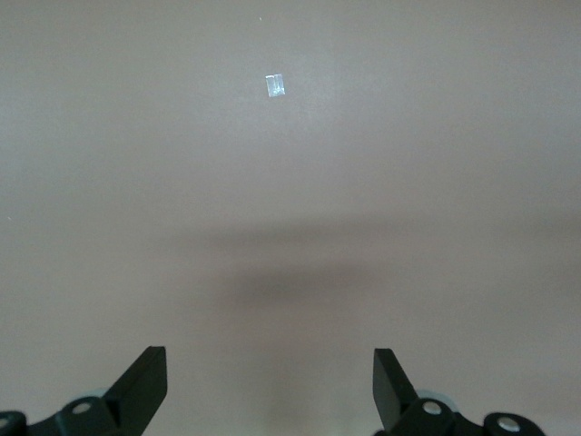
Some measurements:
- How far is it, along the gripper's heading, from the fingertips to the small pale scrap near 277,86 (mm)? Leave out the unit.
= 366
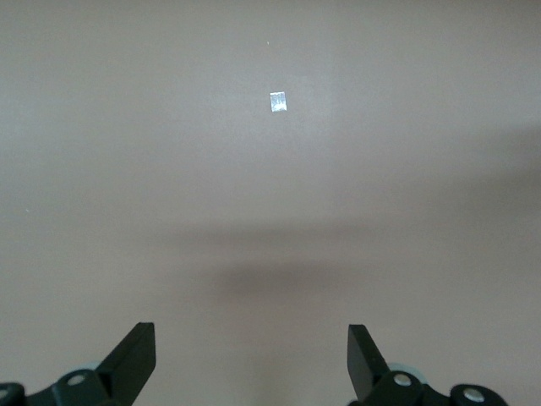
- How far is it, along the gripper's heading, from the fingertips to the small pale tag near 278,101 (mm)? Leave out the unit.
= 382
